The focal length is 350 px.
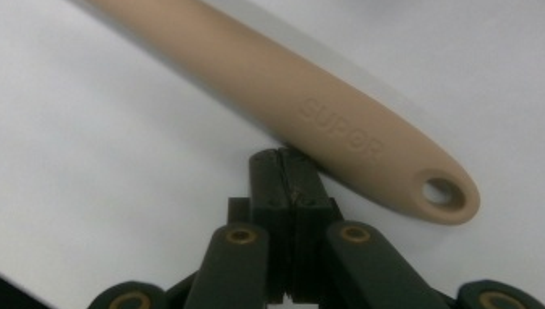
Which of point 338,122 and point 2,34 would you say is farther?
point 2,34

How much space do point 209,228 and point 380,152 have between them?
6.6 cm

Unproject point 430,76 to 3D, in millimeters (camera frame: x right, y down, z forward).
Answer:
(47, -23, 108)

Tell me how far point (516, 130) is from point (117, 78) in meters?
0.126

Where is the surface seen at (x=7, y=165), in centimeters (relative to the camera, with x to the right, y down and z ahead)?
(-10.1, 0.4, 12.5)

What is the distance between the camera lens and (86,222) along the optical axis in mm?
127

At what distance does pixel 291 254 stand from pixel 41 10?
11.5 cm

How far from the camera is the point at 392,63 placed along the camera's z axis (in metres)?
0.108

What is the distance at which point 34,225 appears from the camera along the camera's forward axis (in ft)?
0.425

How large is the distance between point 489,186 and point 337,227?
65 mm

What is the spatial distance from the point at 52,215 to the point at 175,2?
0.093 m

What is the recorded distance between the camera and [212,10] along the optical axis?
0.090 metres

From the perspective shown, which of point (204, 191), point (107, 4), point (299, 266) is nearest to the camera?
point (299, 266)

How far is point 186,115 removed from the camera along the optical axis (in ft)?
0.380

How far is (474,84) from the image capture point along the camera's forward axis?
0.351 ft

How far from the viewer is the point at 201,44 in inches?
3.73

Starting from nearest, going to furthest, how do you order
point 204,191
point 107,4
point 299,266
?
point 299,266 < point 107,4 < point 204,191

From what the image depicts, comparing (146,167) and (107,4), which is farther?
(146,167)

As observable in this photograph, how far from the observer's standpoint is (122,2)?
9.8 centimetres

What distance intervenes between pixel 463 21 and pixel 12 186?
164 mm

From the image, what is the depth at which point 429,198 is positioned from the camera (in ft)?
0.365

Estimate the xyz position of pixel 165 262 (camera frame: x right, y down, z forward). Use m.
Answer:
(-0.040, 0.040, 0.128)

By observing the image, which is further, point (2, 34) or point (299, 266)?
point (2, 34)
